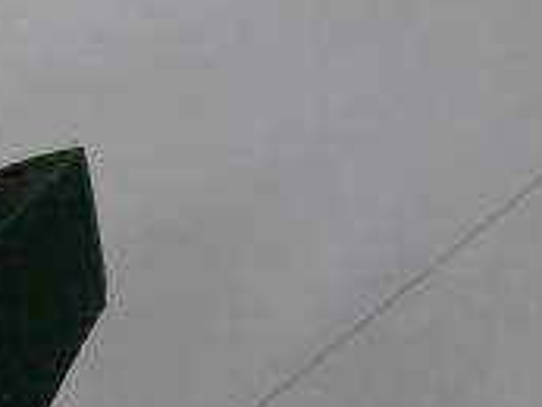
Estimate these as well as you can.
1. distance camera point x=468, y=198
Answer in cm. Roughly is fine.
about 24 cm
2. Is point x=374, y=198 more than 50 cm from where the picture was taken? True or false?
false
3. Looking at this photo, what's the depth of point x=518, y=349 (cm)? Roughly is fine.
about 20 cm
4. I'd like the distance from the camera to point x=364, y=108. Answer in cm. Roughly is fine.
about 27 cm
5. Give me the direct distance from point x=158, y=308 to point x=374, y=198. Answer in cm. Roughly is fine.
about 8 cm
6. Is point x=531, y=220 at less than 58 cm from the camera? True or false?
true
